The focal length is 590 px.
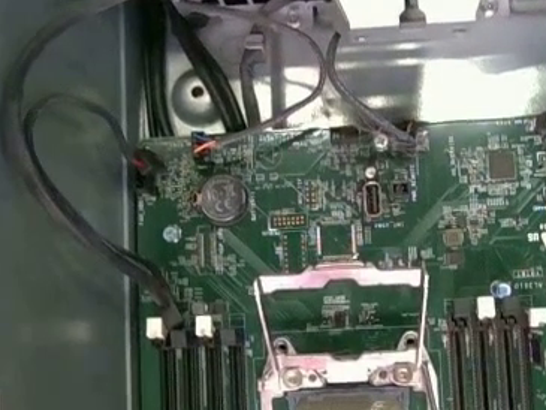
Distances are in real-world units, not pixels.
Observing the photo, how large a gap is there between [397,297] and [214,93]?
126 mm

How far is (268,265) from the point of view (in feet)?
0.852

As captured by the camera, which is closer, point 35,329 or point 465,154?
point 35,329

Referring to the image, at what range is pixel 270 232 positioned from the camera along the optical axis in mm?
262

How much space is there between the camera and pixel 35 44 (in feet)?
0.593

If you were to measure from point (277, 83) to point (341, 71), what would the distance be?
31 mm

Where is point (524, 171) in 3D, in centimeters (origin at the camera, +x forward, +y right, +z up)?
(25.0, 11.0, 1.5)

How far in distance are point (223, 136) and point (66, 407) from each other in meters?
0.121

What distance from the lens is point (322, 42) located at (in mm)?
286

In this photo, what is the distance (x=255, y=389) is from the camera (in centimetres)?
25.2

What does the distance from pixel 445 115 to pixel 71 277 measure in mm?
175

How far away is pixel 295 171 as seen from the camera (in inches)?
10.39

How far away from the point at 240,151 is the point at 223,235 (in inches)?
1.50

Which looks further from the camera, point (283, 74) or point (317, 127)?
point (283, 74)

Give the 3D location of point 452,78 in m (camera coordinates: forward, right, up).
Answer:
(0.274, 0.084, 0.059)

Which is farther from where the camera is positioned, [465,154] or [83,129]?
[465,154]

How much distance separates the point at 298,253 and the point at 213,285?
40 millimetres

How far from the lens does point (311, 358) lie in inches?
9.56

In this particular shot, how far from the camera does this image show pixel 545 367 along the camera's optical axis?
0.216 metres

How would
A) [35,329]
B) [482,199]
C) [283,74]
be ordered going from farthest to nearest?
[283,74] → [482,199] → [35,329]

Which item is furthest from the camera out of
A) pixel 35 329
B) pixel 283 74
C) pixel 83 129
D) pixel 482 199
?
pixel 283 74

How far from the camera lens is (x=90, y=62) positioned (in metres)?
0.240

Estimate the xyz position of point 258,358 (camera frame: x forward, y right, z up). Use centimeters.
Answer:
(25.4, -0.6, -6.6)
